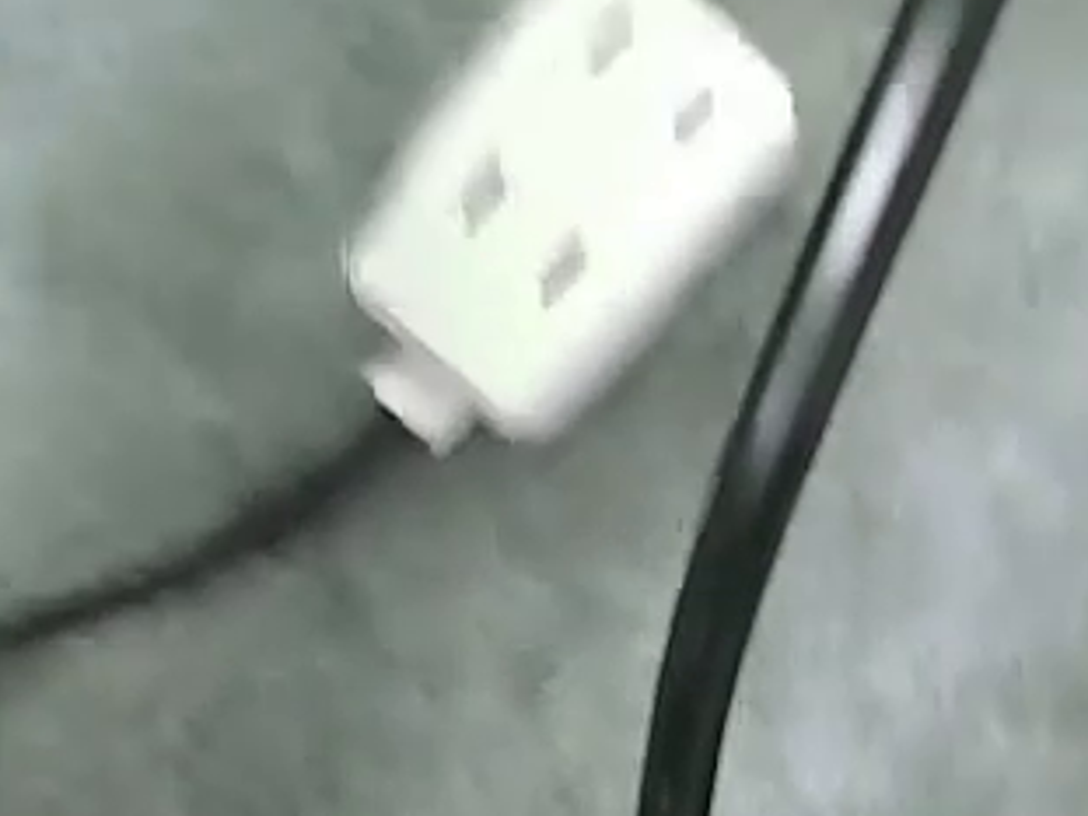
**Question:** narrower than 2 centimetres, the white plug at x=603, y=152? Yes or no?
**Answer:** no

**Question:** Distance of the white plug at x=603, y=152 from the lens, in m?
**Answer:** 0.176 metres

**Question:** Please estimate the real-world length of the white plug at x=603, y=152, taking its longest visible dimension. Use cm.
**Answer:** 6.0 centimetres

